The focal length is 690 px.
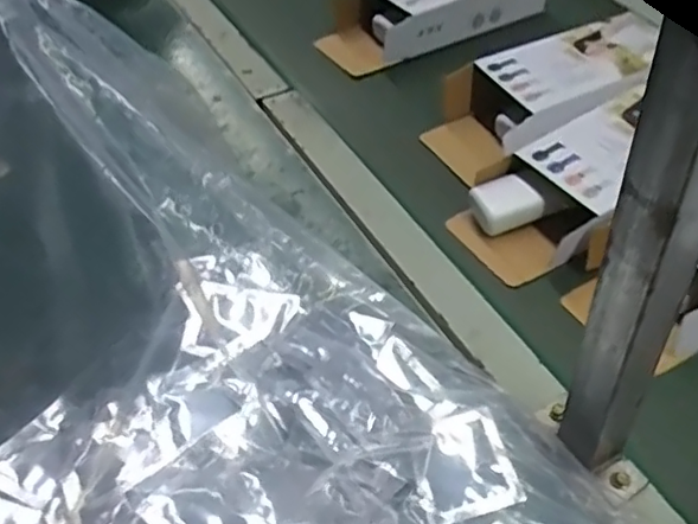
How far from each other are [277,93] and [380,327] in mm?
345

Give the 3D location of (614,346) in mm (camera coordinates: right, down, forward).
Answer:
(131, 42, 324)

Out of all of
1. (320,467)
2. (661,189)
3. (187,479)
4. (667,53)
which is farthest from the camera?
(320,467)

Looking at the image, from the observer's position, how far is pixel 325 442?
0.401 m

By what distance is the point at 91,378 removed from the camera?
51.0 centimetres

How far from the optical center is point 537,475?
407 mm

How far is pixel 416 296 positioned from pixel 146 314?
0.657 feet

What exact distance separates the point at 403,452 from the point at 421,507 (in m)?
0.037

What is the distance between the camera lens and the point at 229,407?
1.368ft

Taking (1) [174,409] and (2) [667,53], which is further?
(1) [174,409]

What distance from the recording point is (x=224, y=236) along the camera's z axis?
52.7 cm

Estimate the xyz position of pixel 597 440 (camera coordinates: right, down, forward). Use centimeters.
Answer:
(14.4, 10.3, 37.4)

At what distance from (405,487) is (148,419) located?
154 millimetres

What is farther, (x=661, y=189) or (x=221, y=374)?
(x=221, y=374)

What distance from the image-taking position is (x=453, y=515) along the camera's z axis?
0.392 metres

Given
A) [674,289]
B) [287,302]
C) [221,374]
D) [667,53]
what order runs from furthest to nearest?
[287,302] > [221,374] > [674,289] > [667,53]

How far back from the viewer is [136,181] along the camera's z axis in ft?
1.516

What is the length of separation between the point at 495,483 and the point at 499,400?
5.4 cm

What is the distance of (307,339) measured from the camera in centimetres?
46.9

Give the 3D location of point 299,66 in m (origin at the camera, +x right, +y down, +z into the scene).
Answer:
(-0.065, -0.268, 1.025)

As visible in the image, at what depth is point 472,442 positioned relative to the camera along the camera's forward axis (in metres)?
0.426

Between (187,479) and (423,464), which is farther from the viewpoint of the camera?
(423,464)

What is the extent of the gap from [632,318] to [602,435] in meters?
0.100
